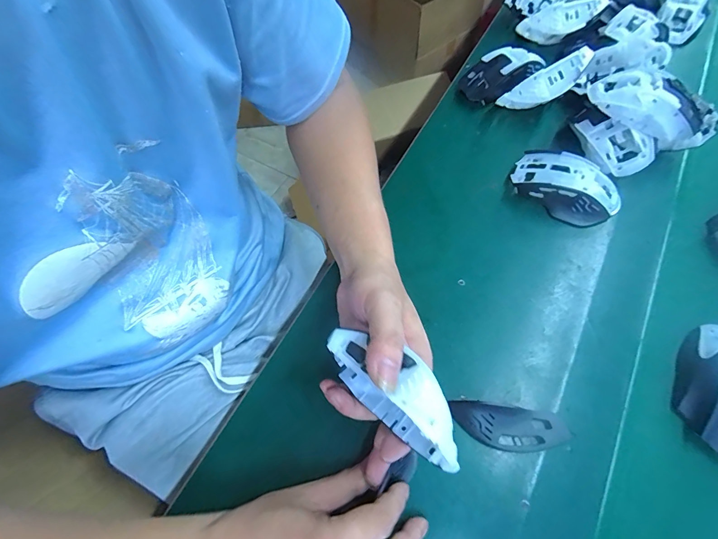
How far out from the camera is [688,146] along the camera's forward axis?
0.390 m

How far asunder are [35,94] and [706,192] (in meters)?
0.608

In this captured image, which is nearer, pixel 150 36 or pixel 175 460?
pixel 150 36

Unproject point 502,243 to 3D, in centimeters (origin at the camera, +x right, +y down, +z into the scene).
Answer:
(15.7, -2.8, 38.5)

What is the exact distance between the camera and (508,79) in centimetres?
44.6

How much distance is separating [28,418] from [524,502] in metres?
0.549

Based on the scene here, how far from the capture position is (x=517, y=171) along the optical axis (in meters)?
0.407

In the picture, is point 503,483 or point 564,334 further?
point 564,334

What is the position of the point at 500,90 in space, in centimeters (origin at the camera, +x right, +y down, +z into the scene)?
(18.1, -22.9, 45.0)

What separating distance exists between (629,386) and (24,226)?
1.557ft

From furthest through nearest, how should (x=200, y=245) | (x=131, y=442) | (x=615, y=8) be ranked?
(x=615, y=8) > (x=131, y=442) > (x=200, y=245)

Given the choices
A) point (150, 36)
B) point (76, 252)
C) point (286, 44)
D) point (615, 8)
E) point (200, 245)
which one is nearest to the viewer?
point (150, 36)

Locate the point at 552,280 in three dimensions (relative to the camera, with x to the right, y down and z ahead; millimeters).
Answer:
(198, 11, 360)

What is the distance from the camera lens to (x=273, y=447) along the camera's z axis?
11.86 inches

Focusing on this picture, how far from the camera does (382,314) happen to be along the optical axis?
0.231 m

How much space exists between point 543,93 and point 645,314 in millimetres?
273

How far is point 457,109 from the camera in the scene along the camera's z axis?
47.9 centimetres

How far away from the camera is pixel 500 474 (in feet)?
0.951

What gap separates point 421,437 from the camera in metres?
0.244

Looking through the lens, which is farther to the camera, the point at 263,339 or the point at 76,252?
the point at 263,339

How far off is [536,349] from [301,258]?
0.941 feet

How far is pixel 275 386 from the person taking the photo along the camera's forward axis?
1.070 ft

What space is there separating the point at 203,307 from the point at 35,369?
0.137 metres
